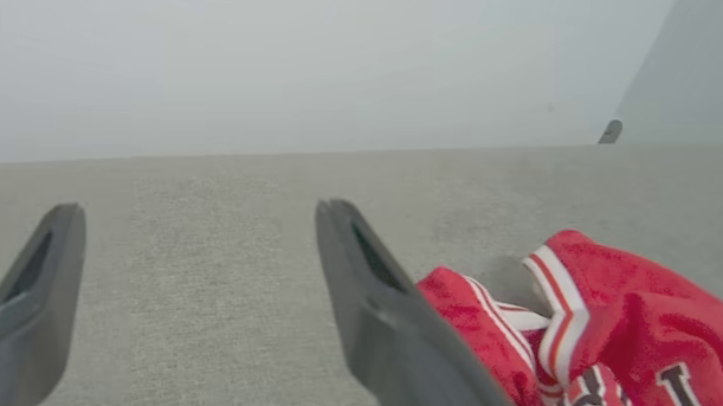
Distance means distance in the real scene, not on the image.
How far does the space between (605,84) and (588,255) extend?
52.1 cm

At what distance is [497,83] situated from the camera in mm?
731

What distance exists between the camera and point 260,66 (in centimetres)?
57.2

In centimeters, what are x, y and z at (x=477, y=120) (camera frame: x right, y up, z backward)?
(13.6, 10.2, -75.3)

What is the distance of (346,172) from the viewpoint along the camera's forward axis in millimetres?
464

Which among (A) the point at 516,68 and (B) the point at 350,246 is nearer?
(B) the point at 350,246

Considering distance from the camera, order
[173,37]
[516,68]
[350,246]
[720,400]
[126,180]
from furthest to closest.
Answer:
[516,68] → [173,37] → [126,180] → [720,400] → [350,246]

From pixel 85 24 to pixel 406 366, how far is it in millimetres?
491

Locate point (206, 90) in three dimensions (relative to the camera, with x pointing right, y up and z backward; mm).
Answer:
(-150, 112, -560)

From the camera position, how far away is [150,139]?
0.567m

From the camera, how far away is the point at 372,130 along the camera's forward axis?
2.269 feet

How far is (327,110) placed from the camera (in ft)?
2.115

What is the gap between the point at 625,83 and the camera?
2.719ft

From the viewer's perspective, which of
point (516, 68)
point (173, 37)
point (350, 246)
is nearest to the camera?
point (350, 246)

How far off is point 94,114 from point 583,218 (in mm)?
423

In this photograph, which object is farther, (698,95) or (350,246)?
(698,95)

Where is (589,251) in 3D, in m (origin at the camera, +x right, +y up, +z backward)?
(0.120, -0.024, -0.363)

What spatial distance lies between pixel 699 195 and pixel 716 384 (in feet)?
1.017

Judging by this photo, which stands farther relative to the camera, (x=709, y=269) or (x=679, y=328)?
(x=709, y=269)

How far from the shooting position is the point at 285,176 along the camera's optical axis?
17.38 inches

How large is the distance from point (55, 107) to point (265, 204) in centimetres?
25.2

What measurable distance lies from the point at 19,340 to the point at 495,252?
375mm

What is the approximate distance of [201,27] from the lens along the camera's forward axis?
0.517m
